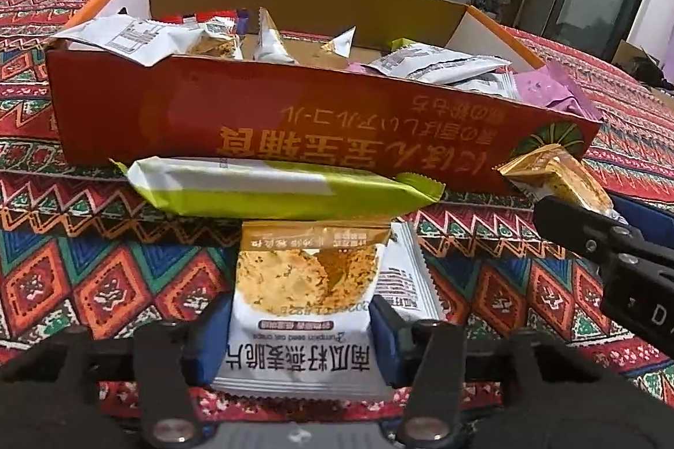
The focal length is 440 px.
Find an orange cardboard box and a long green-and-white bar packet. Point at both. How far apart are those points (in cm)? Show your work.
Orange cardboard box: pixel (317, 131), depth ≈ 21.7 cm
Long green-and-white bar packet: pixel (270, 192), depth ≈ 18.7 cm
Offset across the image ≈ 3.8 cm
Depth offset = 21.7 − 18.7 = 3.0 cm
Total distance = √(offset across the image² + depth offset²) = √(3.8² + 3.0²) = 4.8 cm
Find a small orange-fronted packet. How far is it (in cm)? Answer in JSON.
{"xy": [557, 173], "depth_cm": 16.4}
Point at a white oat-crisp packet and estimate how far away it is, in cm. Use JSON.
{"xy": [301, 305], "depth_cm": 14.9}
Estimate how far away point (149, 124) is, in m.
0.203
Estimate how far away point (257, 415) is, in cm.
13.7
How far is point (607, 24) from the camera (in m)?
2.085
